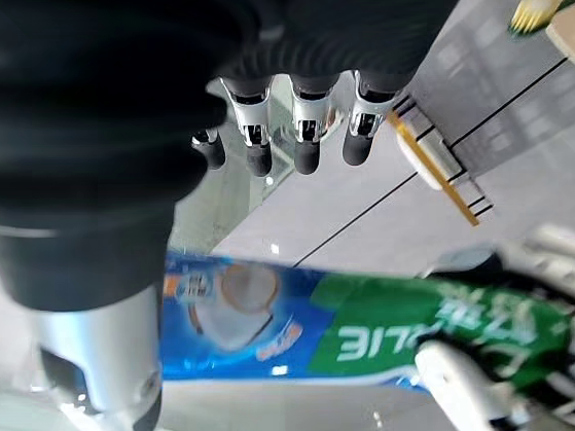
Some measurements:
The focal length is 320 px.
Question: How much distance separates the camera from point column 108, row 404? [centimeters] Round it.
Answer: 8 cm

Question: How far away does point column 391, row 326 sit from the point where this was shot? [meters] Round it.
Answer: 0.16 m

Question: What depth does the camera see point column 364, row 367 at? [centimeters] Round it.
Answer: 16 cm

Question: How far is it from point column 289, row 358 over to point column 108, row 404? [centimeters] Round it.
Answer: 9 cm

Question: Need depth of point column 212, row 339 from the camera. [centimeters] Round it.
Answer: 14 cm

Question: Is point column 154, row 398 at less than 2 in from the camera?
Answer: no

